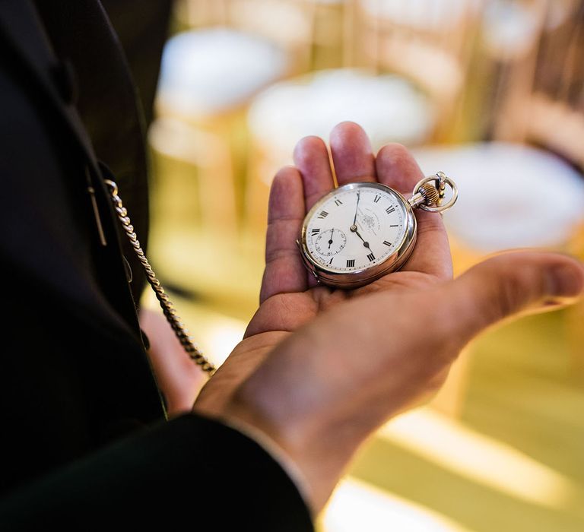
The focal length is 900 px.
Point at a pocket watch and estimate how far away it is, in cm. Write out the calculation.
Position in the image: (366, 229)
Edge pixels: (304, 263), (455, 184)
Size in the image = √((455 - 304)² + (263 - 184)²) = 170 px
Actual size ≈ 6.8 cm
Depth = focal length × actual size / size in the image = 900 × 6.8 / 170 = 36.0 cm
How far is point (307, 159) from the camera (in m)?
0.376
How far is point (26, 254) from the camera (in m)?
0.245
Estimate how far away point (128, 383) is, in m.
0.273
